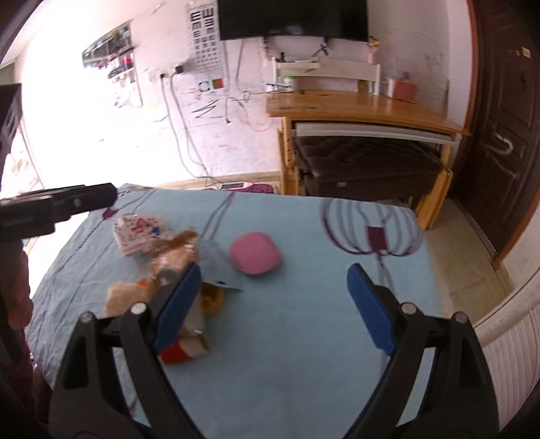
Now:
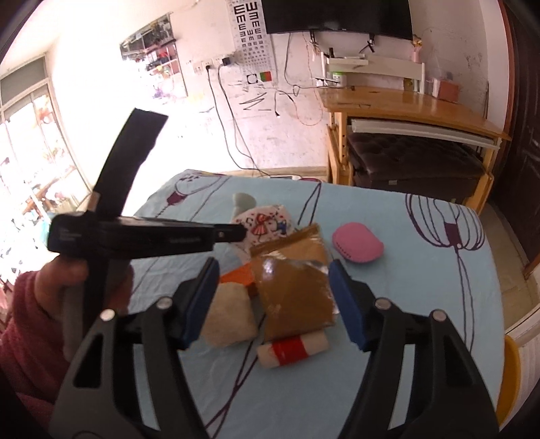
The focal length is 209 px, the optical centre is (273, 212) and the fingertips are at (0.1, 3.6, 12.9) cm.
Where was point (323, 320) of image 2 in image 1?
[194, 329]
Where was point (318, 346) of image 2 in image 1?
[196, 350]
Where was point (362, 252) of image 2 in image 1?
[256, 263]
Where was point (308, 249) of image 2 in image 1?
[181, 256]
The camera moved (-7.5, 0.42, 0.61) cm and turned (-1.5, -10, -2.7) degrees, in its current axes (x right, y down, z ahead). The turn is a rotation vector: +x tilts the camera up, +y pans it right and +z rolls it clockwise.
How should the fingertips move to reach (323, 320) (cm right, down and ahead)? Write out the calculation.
Same point in image 1: (194, 329)
Lens distortion: too large to triangulate
Depth by eye ≈ 13.6 cm
Right of the camera ≈ 3.7 cm
Down from the camera ≈ 7.9 cm
From the fingertips = (right, down, depth) - fingertips = (3.7, 7.9, 13.6) - (0.1, 3.6, 12.9) = (3.6, 4.3, 0.7) cm
If I closed now, would that point be between the fingertips? no
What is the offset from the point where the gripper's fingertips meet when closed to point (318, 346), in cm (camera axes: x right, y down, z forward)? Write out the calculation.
Same point in image 1: (196, 350)
Lens distortion: too large to triangulate
Depth by eye ≈ 13.0 cm
Right of the camera ≈ 3.4 cm
Down from the camera ≈ 10.0 cm
From the fingertips = (right, down, depth) - fingertips = (3.4, 10.0, 13.0) - (0.1, 3.6, 12.9) = (3.3, 6.4, 0.1) cm
If I closed now, would that point be between the fingertips? no
